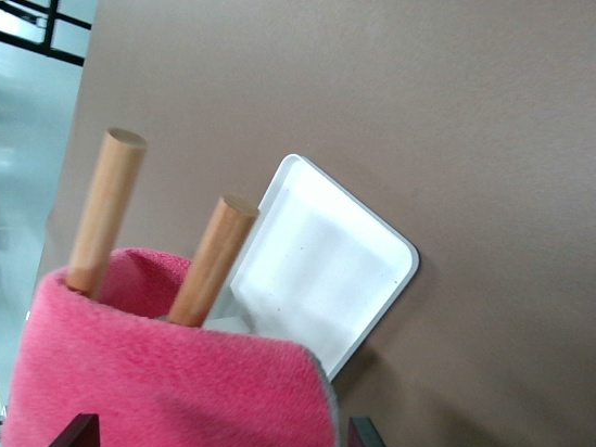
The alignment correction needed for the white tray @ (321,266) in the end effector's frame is 4.9 cm to the right and 5.5 cm up.
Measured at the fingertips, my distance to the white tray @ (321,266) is 10.5 cm.
